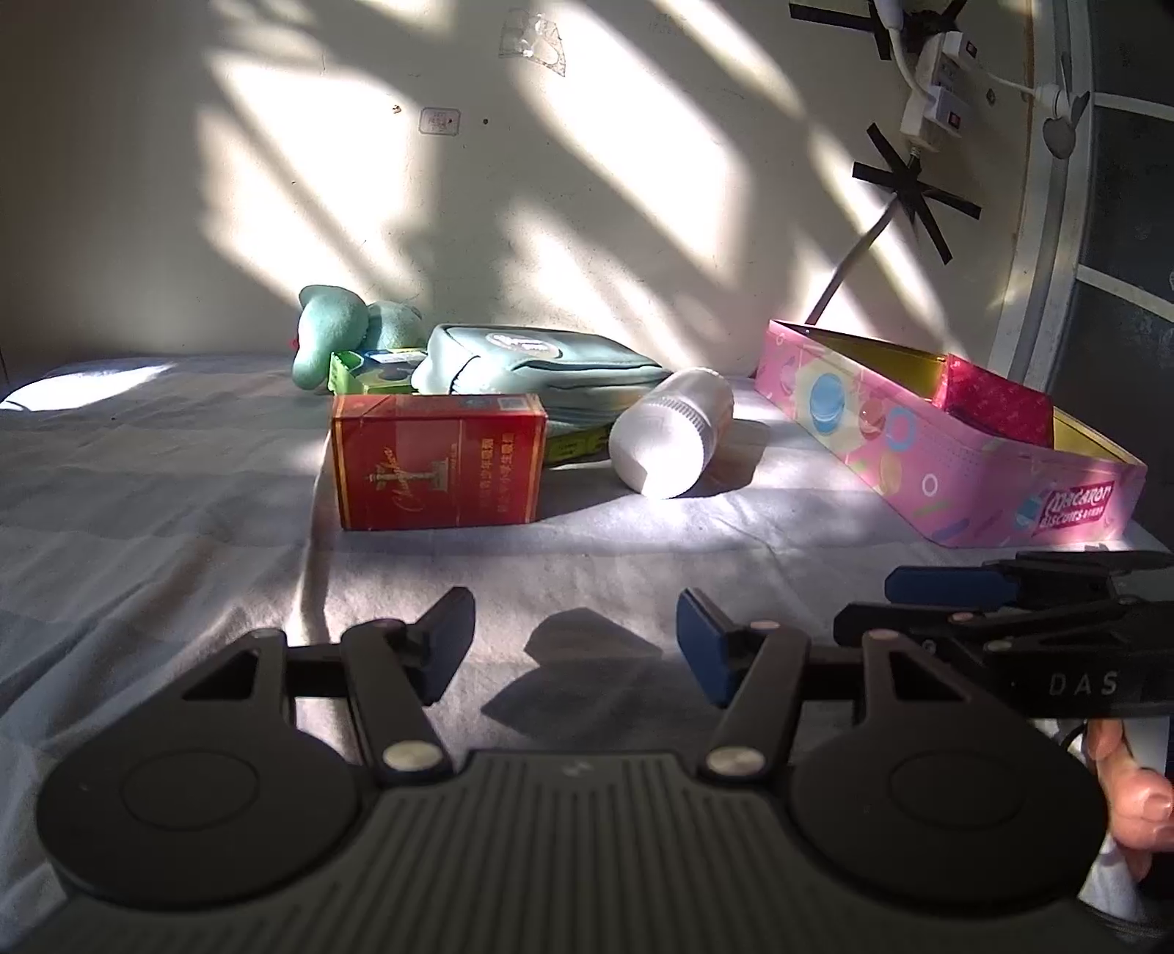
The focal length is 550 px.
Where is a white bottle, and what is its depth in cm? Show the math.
Pixel: (672, 431)
Endpoints: (634, 404), (713, 456)
Span in the image = sqrt((713 - 634)^2 + (456 - 404)^2) = 95 px
Physical span: about 4.8 cm
Distance = focal length * physical span / span in the image = 550 * 4.8 / 95 = 27.8 cm
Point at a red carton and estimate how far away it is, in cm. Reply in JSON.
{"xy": [439, 461], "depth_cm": 22.1}
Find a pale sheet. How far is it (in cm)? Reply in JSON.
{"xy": [184, 529], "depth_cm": 20.0}
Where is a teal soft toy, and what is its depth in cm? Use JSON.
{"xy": [334, 335], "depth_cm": 35.2}
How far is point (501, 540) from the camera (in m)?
0.235
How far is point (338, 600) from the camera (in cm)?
18.5
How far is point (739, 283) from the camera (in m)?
0.508
